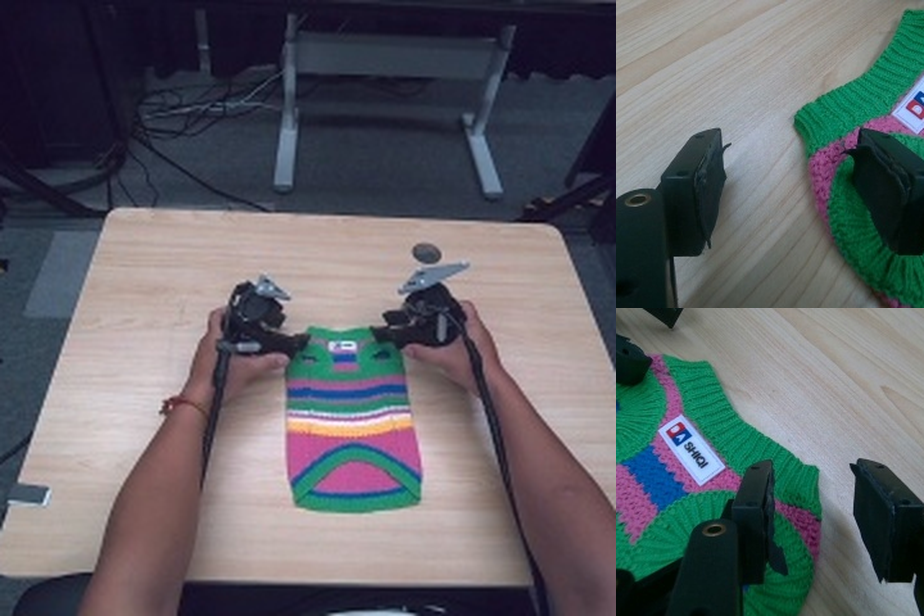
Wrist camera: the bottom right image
So how far away from us is point column 669, row 466 in this picture? Measure in cm. Answer in a sentence. -> The z-distance from the camera to point column 669, row 466 is 13.3 centimetres.
delta depth point column 817, row 408 vs point column 817, row 515? Measure in cm. Answer in a sentence. -> From the viewpoint, point column 817, row 408 is farther than point column 817, row 515 by approximately 3.5 centimetres.
Report the point-to-point distance between point column 671, row 418 and point column 766, row 436. Measure in cm. Answer in a sentence. -> In the real scene, point column 671, row 418 and point column 766, row 436 are separated by 4.9 centimetres, point to point.
Guess how far the white label at column 692, row 448 is from the lens. Measure in cm. Answer in a sentence. -> The distance from the camera to the white label at column 692, row 448 is 13.6 centimetres.
I'd like the distance from the camera to point column 766, row 436. Measure in cm. Answer in a sentence. -> From where the picture was taken, point column 766, row 436 is about 13.9 centimetres away.
Point column 671, row 418 vs point column 799, row 508: is the first one nearer the camera? Answer yes or no. -> no
Point column 664, row 410 is how far from the camera? Measure in cm. Answer in a sentence. -> Point column 664, row 410 appears at a camera distance of 14.9 centimetres.
